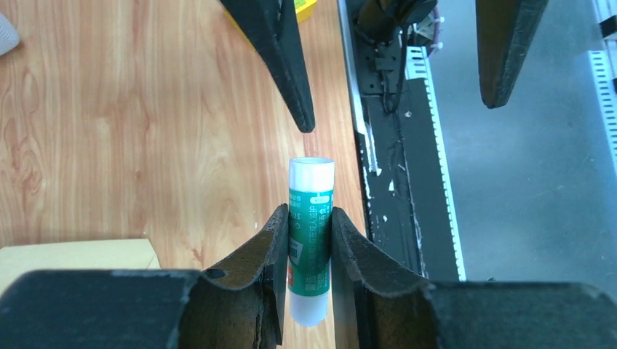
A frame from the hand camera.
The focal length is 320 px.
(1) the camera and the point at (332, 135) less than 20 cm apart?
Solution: nope
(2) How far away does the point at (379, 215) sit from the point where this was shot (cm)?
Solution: Estimated at 41 cm.
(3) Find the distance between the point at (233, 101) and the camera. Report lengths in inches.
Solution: 15 in from the camera.
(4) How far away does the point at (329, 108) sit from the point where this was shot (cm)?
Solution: I'd say 41 cm.
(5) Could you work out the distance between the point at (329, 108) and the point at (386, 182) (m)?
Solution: It comes to 0.12 m.
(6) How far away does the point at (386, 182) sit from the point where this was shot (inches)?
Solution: Approximately 17 in.
